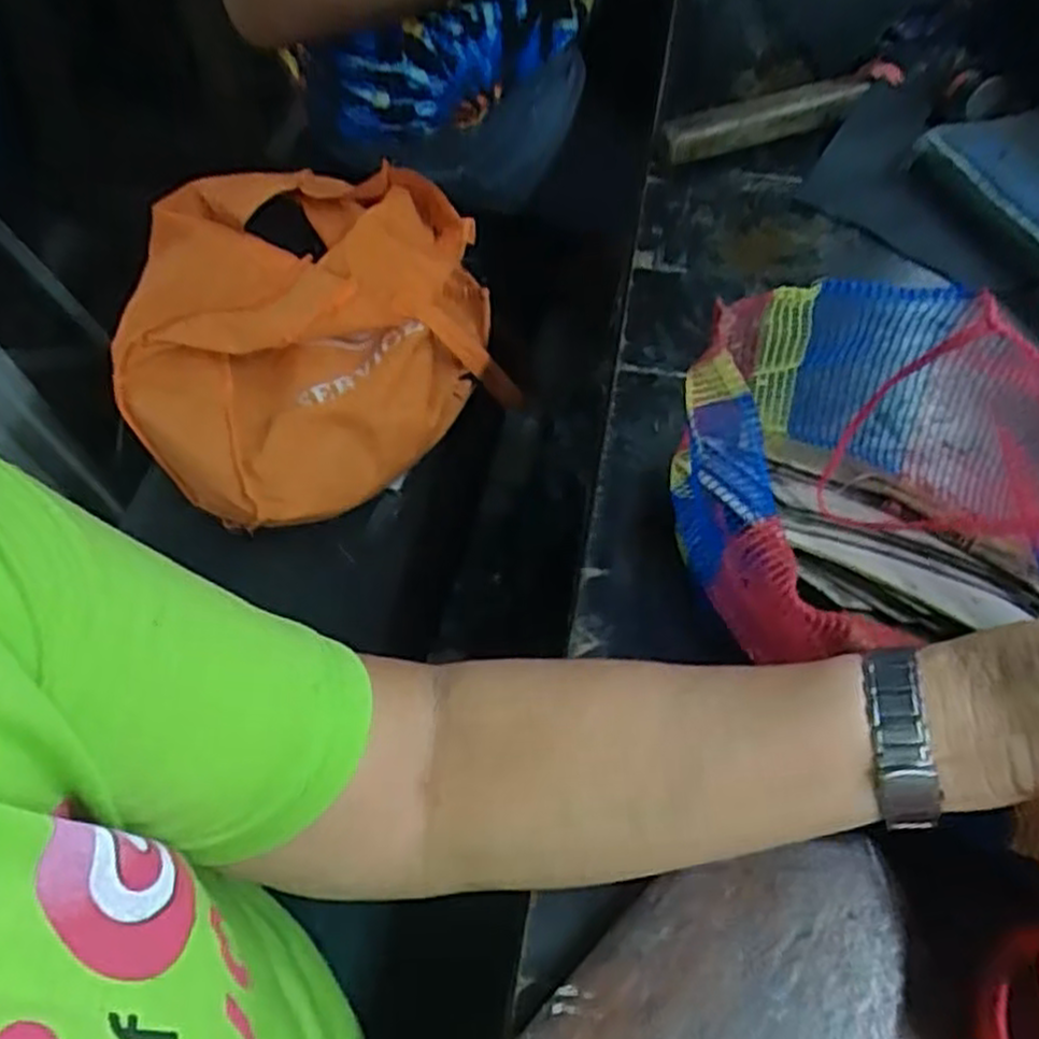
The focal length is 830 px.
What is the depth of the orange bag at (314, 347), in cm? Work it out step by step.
Opposite edges: (114, 393), (519, 393)
Physical span ≈ 34.7 cm
Span in the image = 519 - 114 = 405 px
Distance from the camera = focal length · physical span / span in the image = 830 · 34.7 / 405 = 71.1 cm
